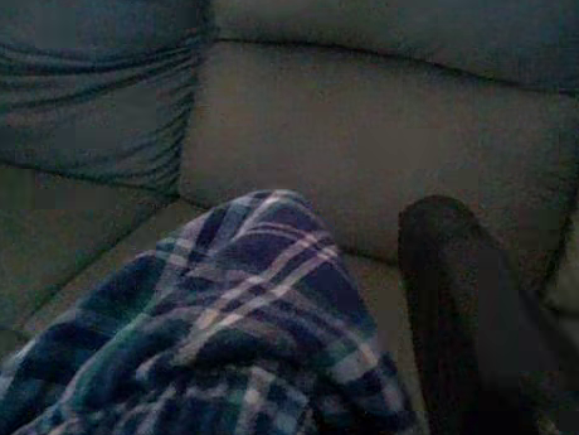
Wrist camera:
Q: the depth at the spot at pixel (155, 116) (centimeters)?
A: 74.5 cm.
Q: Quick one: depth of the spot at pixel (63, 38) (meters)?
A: 0.712 m.
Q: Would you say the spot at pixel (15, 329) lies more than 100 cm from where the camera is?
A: No.
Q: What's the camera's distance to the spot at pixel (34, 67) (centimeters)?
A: 73.3 cm.
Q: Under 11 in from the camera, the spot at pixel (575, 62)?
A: No.
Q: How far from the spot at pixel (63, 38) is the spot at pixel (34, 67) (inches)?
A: 2.5 in.
